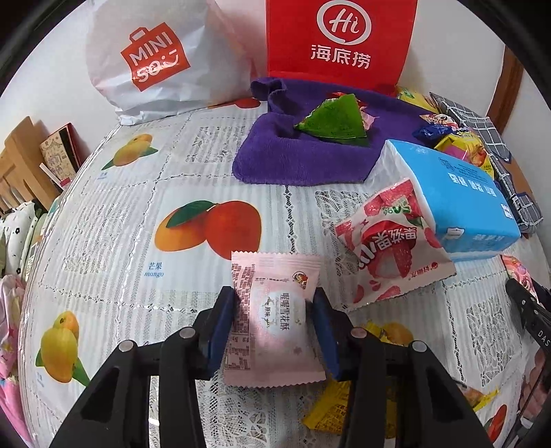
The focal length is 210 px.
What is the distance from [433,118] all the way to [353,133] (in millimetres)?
223

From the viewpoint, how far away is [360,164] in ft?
0.528

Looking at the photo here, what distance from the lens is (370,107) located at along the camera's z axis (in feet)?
0.901

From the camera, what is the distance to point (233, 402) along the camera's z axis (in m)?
0.089

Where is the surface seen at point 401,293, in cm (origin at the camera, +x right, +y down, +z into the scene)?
(7.0, 2.9, 9.7)

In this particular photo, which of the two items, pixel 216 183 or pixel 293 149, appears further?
pixel 216 183

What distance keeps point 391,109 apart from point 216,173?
318 millimetres

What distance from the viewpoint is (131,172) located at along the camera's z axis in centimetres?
18.9

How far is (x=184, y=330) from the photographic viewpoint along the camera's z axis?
0.243 ft

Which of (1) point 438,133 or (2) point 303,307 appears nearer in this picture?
(2) point 303,307

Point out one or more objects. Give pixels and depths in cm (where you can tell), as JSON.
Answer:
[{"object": "pale pink snack packet", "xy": [276, 321], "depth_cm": 10.0}, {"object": "red bag", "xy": [341, 38]}, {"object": "blue tissue pack", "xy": [458, 186]}, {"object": "white bag", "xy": [155, 62]}, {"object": "strawberry packet", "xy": [389, 248], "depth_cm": 10.5}, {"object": "purple cloth", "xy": [293, 155], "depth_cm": 15.6}]

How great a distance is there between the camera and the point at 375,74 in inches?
9.24

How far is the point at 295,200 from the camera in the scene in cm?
16.7

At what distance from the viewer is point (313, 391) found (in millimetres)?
94

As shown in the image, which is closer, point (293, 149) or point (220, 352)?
point (220, 352)

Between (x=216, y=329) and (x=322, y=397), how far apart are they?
0.238 ft

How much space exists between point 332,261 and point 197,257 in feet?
0.301

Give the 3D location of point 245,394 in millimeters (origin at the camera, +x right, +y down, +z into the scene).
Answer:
(-15, 84, 92)
